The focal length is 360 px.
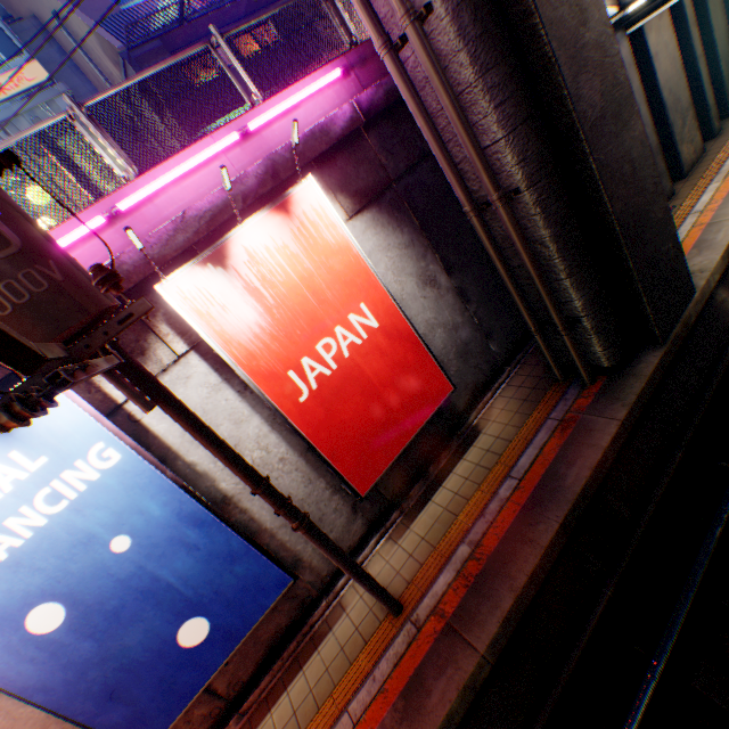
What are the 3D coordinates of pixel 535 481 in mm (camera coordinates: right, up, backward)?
(2791, -1901, -5934)

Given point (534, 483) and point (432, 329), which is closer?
point (534, 483)

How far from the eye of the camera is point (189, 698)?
494 cm

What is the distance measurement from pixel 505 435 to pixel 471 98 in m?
5.58

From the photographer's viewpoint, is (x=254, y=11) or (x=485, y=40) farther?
(x=254, y=11)

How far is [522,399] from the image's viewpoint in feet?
24.8

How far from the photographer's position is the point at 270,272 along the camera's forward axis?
5.15m

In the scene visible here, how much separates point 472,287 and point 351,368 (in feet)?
12.1

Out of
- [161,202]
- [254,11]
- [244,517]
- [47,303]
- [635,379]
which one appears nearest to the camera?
[47,303]

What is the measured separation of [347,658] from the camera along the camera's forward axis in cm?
554

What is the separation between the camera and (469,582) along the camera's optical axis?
5.32 meters

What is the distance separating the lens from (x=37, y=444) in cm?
403

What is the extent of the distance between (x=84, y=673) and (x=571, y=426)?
25.2ft

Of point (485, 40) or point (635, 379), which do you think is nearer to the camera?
point (485, 40)

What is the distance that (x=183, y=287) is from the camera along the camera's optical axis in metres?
4.64

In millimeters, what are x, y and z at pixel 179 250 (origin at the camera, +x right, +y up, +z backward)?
(-2541, 1572, -5004)

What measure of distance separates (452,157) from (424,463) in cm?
560

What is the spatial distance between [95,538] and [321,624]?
397 cm

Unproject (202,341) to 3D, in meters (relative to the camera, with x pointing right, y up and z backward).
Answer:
(-2.40, 0.35, -5.39)

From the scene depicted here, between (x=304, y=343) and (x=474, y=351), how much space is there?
13.8ft

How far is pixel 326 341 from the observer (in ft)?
18.4

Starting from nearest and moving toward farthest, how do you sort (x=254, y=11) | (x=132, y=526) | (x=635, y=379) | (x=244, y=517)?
(x=132, y=526), (x=244, y=517), (x=635, y=379), (x=254, y=11)

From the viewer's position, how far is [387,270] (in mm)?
6852
